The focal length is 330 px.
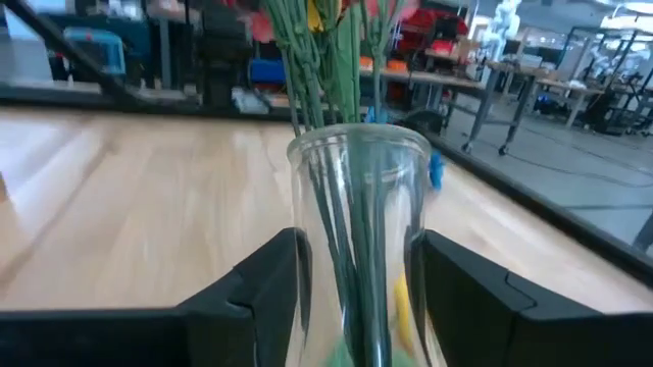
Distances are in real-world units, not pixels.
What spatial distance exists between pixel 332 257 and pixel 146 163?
14.07 inches

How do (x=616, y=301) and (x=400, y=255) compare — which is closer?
(x=400, y=255)

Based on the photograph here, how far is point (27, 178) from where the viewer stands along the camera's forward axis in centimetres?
30.9

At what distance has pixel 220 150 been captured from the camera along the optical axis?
17.69 inches

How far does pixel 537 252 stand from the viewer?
333 mm

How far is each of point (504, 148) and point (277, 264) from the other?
3917mm

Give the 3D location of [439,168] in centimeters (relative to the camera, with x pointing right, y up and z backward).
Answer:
(15.0, 2.2, -45.0)

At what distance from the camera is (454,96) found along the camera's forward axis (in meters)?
3.678

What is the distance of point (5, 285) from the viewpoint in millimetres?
199

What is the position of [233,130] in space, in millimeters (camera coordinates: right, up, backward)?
(-155, 88, -535)

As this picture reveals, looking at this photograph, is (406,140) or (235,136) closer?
(406,140)

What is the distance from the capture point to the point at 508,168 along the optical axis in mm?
3091

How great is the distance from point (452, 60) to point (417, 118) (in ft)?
10.471

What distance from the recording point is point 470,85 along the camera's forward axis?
119.96 inches

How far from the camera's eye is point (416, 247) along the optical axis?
0.096 metres

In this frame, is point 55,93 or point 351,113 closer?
point 351,113

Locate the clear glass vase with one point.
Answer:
(358, 245)

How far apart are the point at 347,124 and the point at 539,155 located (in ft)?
13.695
